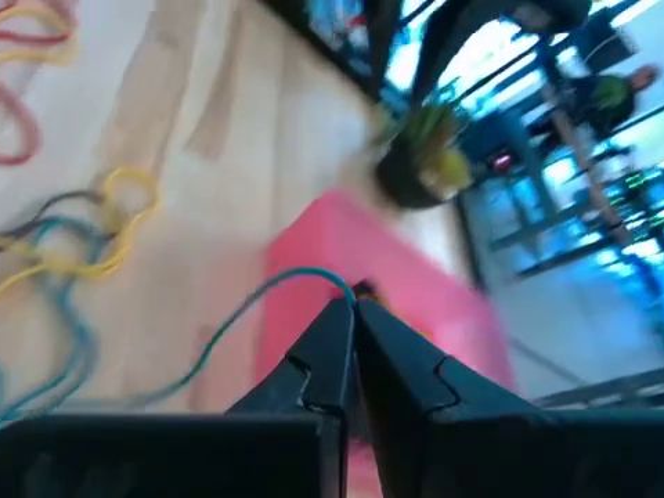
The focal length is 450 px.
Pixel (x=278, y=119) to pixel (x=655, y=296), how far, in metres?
It's about 4.07 m.

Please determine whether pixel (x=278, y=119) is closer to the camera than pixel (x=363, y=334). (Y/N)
N.

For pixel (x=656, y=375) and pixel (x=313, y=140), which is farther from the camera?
Pixel (x=656, y=375) is the more distant one.

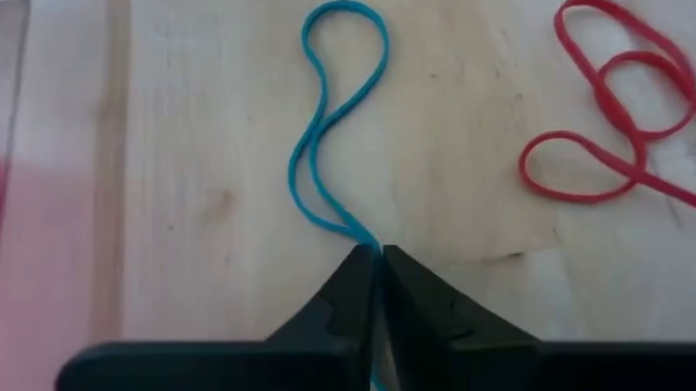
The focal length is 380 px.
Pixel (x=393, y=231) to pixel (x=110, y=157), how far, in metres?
It's about 0.09 m.

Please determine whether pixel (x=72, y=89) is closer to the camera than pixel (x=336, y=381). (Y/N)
N.

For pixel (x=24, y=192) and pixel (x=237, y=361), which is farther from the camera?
Pixel (x=24, y=192) is the more distant one.

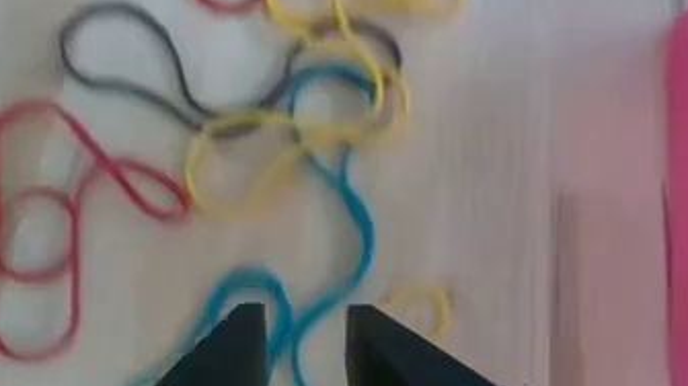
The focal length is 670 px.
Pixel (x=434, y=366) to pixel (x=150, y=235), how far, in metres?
It's about 0.15 m.

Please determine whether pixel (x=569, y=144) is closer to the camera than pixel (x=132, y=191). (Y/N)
N.

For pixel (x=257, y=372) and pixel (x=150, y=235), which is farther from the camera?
Pixel (x=150, y=235) is the more distant one.

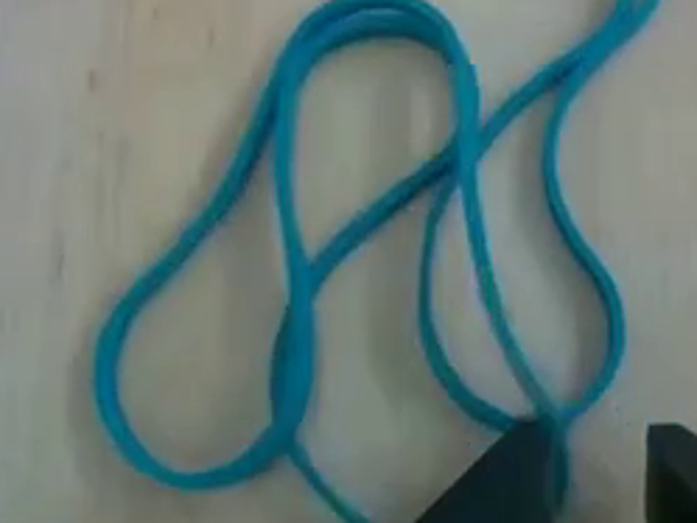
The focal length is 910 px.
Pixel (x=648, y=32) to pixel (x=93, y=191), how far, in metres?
It's about 0.08 m.

